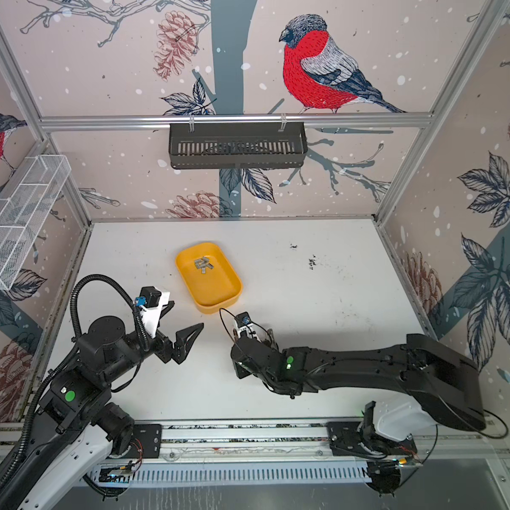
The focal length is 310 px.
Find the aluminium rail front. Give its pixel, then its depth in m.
(287, 443), 0.759 m
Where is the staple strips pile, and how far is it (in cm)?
(203, 262), 109.4 cm
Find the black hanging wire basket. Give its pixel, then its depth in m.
(284, 145), 0.952 m
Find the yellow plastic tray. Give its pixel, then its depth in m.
(214, 287), 1.035 m
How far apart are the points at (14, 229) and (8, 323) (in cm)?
26.3
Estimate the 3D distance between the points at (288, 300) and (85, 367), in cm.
66.4
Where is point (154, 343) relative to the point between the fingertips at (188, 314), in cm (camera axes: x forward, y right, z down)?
-8.6, -5.5, 3.6
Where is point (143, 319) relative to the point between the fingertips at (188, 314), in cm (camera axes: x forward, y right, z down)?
-10.3, -7.3, -1.4
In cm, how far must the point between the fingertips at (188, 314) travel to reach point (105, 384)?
21.7
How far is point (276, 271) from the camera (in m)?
1.080
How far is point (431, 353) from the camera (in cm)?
45.7
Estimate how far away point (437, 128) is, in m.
0.945
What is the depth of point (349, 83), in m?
0.892
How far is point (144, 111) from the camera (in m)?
0.943
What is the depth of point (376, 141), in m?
1.027
